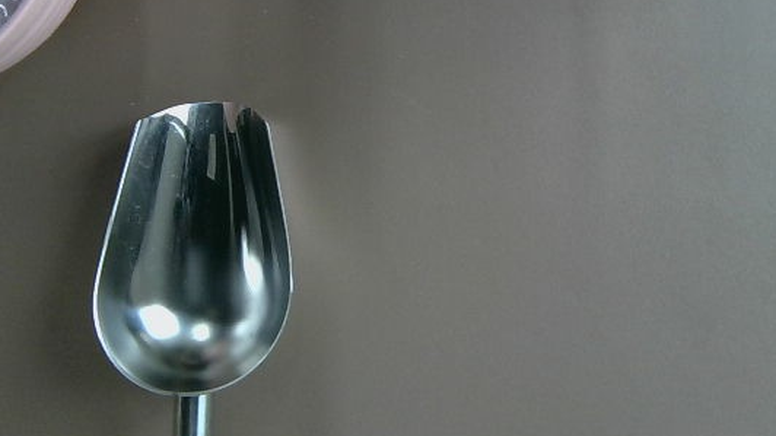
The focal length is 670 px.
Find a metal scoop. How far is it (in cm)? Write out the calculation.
Position in the image: (194, 283)
Edges: (98, 267), (287, 312)
Size in the image = √((287 - 98)² + (312 - 267)²) = 194 px
Actual size ≈ 9.7 cm
Distance from the camera = focal length × actual size / size in the image = 670 × 9.7 / 194 = 33.5 cm
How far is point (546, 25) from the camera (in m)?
0.375
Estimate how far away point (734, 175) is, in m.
0.372
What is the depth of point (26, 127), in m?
0.373
